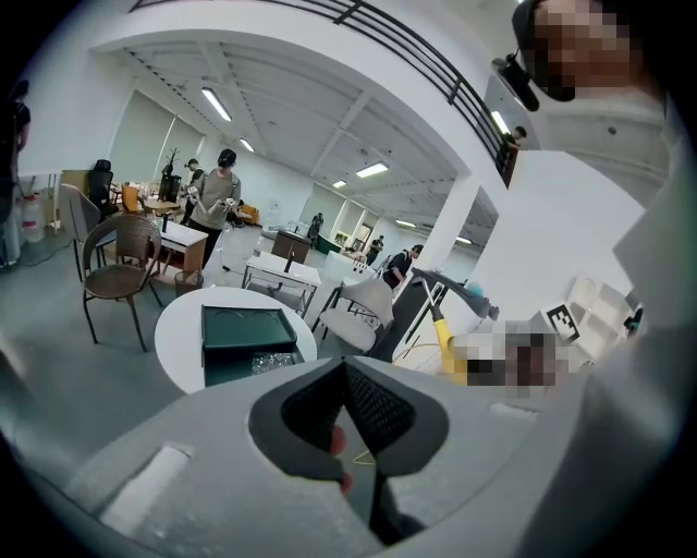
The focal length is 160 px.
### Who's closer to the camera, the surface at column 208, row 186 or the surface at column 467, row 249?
surface at column 208, row 186

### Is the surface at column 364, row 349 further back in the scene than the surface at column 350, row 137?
No.

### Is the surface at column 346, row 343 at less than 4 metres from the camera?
Yes.

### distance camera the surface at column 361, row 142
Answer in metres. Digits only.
2.27

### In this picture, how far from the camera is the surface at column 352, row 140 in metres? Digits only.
2.51

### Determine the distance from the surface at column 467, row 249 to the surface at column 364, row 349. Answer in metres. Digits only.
5.02

